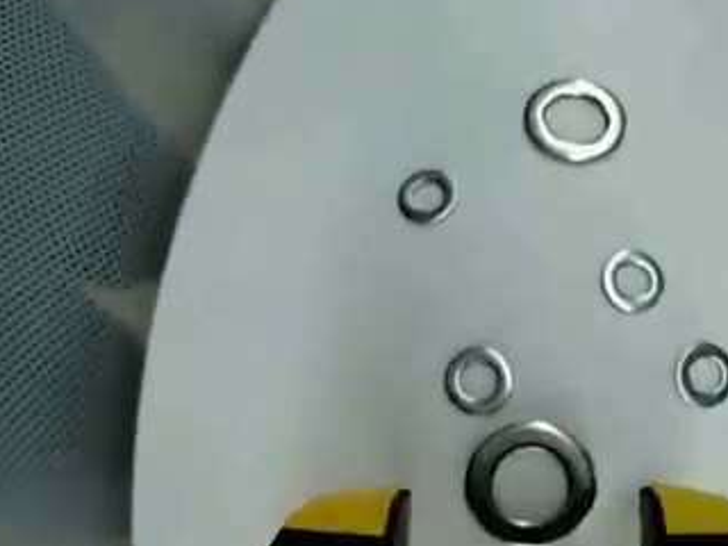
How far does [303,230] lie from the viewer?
0.533ft

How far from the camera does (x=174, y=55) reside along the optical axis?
0.199m

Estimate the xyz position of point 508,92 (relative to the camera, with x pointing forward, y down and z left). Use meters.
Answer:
(0.158, -0.065, -0.048)

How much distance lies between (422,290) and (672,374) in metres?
0.078

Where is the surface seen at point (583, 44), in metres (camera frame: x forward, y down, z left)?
(0.156, -0.089, -0.078)

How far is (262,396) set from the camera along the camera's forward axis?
0.487 feet

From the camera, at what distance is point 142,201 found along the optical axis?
0.189m

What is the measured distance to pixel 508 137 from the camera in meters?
0.151

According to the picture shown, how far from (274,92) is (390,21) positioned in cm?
5.6

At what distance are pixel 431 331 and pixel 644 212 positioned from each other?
0.076 m

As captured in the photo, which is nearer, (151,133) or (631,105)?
(631,105)

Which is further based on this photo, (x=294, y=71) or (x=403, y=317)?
(x=294, y=71)

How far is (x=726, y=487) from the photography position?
97 mm

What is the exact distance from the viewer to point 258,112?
18.8 centimetres

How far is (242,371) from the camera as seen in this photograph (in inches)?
6.04

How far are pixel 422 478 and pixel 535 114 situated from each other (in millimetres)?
122

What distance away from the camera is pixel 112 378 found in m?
0.176

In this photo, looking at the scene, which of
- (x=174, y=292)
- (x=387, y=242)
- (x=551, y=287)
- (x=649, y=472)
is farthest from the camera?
(x=174, y=292)

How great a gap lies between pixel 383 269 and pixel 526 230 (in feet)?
0.149

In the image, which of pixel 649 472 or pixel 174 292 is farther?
pixel 174 292

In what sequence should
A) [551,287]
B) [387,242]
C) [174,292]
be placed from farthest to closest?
[174,292], [387,242], [551,287]

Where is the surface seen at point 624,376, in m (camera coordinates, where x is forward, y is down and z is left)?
(0.117, 0.029, -0.071)

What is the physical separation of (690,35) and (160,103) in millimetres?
228
